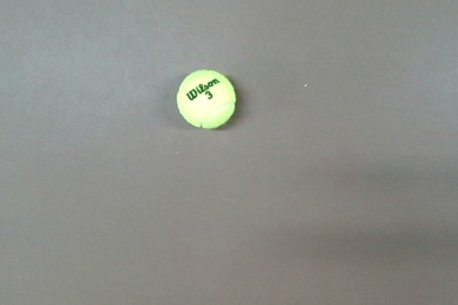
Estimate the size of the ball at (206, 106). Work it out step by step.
True size: about 6.7 cm
Endpoints: (206, 70), (206, 128)
Size in pixels = 128 - 70 = 58 px
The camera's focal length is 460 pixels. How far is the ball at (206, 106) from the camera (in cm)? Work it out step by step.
Depth = focal length * true size / size in pixels = 460 * 6.7 / 58 = 53.1 cm
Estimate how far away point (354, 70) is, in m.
0.579
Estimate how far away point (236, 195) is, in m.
0.604
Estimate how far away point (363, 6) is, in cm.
56.6
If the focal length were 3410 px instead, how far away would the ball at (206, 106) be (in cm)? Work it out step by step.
Depth = focal length * true size / size in pixels = 3410 * 6.7 / 58 = 393.9 cm
